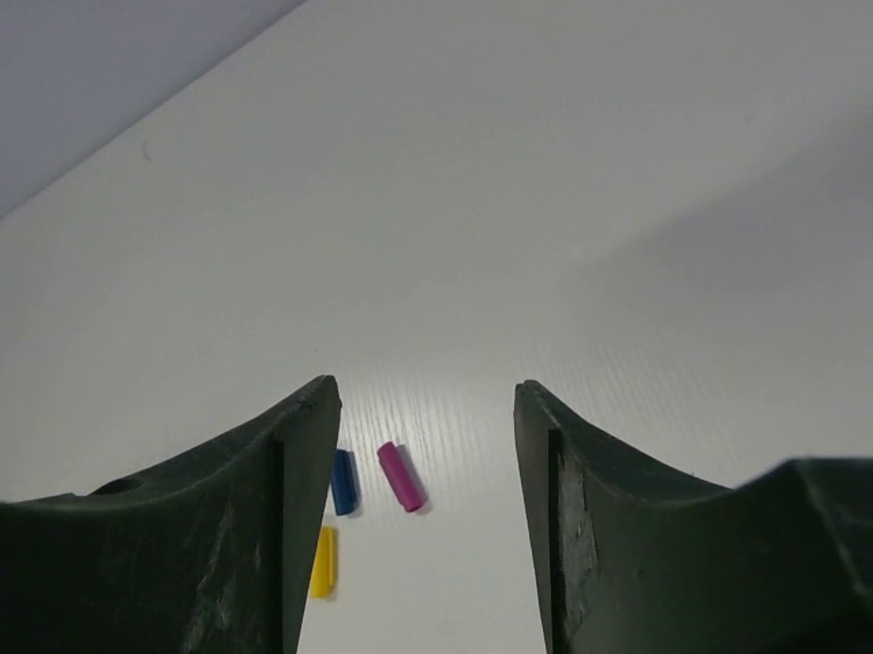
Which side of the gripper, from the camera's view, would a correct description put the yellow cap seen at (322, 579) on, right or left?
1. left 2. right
1
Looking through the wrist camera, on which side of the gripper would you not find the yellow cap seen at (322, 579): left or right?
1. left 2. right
2
